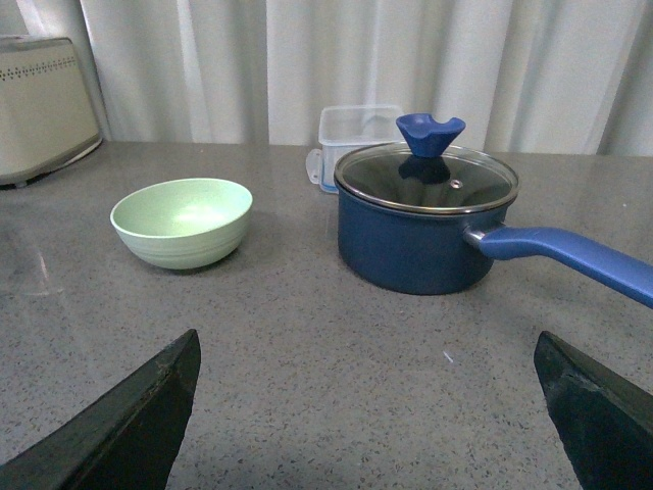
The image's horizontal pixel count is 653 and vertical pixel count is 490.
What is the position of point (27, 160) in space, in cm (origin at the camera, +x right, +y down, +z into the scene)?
(-42.4, -12.6, 56.9)

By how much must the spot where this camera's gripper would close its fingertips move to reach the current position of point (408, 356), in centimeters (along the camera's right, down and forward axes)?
(5.2, 5.5, 19.6)

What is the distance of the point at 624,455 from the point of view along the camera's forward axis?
0.242 ft

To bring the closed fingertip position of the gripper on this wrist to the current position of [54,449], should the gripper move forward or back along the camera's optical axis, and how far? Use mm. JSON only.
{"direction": "back", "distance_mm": 38}

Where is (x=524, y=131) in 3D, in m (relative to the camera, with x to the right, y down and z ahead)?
(0.349, -0.210, 0.712)

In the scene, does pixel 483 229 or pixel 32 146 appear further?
pixel 32 146

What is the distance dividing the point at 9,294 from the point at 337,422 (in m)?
0.322

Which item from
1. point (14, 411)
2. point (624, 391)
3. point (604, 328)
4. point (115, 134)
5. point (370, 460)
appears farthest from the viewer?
point (115, 134)

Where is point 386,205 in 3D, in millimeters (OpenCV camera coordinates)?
(46, -35, 319)

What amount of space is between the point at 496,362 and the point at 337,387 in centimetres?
11.7

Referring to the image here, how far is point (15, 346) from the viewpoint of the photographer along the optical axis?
12.14 inches

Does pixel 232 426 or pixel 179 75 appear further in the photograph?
pixel 179 75

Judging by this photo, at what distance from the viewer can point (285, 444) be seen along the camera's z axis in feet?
0.777

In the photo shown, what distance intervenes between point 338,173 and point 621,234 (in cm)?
34.9

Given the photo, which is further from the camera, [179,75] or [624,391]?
[179,75]

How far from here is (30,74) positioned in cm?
56.7

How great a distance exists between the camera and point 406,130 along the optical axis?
34.8 cm

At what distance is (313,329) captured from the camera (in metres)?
0.321

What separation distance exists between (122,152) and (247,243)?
43.3cm

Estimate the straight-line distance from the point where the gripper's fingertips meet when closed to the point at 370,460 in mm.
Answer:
161

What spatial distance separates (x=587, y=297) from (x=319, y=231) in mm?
267

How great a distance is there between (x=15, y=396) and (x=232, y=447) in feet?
0.512

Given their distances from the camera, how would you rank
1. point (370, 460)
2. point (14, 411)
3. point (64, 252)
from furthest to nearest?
point (64, 252), point (14, 411), point (370, 460)

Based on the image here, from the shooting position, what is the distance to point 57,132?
623 millimetres

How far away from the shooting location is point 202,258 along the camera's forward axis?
0.370 m

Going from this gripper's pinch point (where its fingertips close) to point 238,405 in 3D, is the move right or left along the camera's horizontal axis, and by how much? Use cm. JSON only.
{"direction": "left", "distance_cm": 6.5}

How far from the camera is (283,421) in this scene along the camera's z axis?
0.251m
